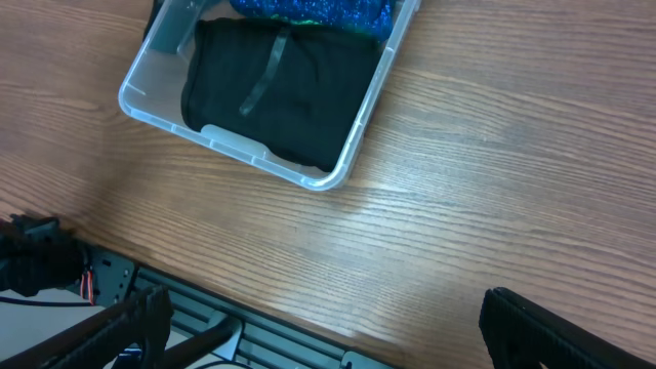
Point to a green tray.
I can't tell, because I don't see any green tray.
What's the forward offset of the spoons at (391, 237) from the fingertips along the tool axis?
I can't see the spoons here.
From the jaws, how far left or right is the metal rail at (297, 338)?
3.5 centimeters to the left.
